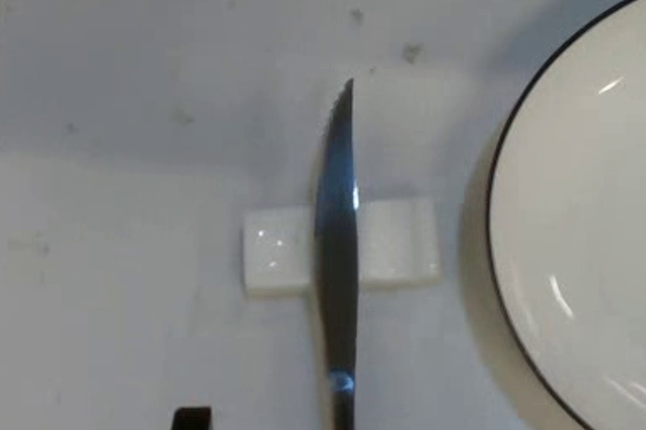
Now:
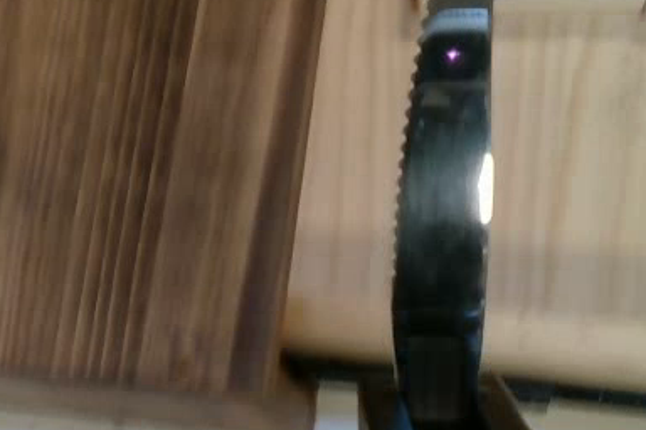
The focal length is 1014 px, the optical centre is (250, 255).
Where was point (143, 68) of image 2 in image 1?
out of view
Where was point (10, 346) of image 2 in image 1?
out of view
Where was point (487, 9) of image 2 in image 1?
out of view
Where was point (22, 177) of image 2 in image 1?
out of view
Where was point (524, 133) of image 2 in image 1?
out of view
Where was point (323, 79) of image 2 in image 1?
out of view
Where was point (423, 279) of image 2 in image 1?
out of view
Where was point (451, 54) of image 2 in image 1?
out of view
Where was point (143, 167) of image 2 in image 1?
out of view
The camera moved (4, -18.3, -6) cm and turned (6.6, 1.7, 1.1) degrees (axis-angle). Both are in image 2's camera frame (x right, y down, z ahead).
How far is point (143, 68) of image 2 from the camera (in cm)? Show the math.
Same point in image 1: out of view, so can't triangulate
Depth: about 40.6 cm
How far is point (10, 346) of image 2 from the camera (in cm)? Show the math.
Same point in image 1: out of view, so can't triangulate
Depth: about 38.3 cm
